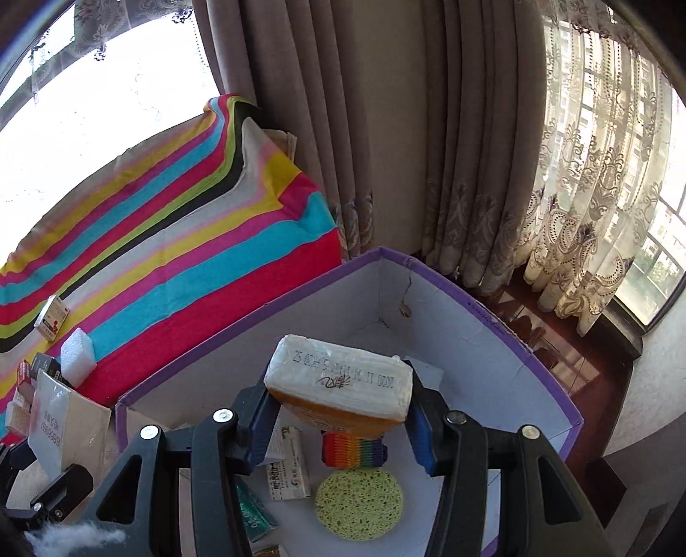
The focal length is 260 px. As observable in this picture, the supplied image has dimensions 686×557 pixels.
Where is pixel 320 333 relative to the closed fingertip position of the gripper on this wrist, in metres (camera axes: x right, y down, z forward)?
(-0.021, 0.004, 0.151)

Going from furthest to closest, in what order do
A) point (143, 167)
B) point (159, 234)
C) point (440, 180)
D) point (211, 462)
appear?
1. point (440, 180)
2. point (143, 167)
3. point (159, 234)
4. point (211, 462)

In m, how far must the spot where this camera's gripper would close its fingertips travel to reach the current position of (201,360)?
0.141

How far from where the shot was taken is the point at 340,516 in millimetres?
173

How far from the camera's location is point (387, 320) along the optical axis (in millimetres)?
317

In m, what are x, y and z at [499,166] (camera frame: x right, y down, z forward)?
(0.447, -0.363, 0.574)

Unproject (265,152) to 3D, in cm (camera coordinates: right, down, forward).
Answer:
(-10.3, -19.9, 31.9)

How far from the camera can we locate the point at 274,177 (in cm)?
32.6

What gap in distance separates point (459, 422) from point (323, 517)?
195 mm

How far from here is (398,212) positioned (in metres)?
0.848

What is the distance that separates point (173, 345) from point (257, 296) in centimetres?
9.4

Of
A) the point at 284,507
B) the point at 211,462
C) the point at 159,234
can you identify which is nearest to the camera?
the point at 211,462

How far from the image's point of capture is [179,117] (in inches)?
18.96

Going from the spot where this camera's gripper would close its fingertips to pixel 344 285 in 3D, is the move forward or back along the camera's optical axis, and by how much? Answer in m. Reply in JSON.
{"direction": "forward", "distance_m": 0.123}

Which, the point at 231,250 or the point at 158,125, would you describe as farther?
the point at 158,125

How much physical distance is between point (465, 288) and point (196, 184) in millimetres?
946

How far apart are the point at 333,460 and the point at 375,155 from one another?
69.9 cm

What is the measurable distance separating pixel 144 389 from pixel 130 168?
23.26 inches

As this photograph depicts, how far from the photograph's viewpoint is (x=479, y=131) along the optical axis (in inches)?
22.13

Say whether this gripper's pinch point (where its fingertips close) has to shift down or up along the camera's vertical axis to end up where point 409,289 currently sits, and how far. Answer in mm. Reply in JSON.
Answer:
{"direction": "up", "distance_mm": 43}

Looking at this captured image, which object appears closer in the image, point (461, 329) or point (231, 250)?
point (461, 329)

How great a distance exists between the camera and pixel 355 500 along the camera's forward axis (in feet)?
0.600

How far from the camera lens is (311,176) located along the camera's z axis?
0.476 m

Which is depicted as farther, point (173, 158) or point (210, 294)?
point (173, 158)

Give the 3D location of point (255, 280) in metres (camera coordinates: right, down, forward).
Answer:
(-0.081, -0.015, 0.250)

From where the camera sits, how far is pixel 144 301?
9.91 inches

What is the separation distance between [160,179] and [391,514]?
2.282ft
